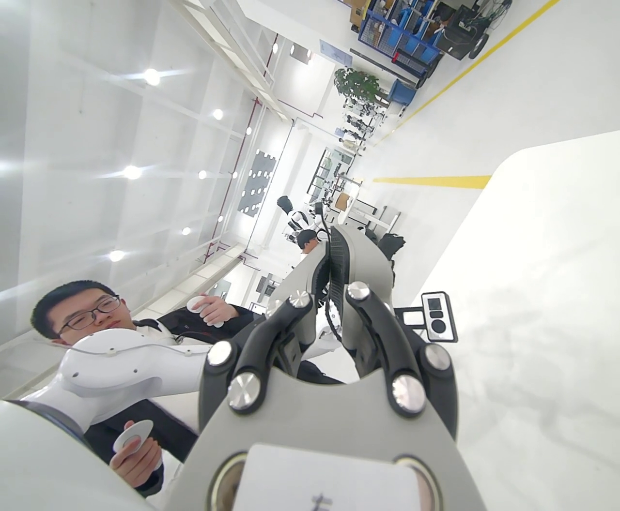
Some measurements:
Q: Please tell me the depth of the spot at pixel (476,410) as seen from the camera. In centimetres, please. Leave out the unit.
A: 31.3
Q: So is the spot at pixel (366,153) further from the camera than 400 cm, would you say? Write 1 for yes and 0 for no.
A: 1
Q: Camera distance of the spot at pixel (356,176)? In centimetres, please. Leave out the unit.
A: 628.9
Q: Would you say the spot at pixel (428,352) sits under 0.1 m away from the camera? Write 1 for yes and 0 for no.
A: 1
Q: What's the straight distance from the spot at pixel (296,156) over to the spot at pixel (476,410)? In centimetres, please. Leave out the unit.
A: 694.8
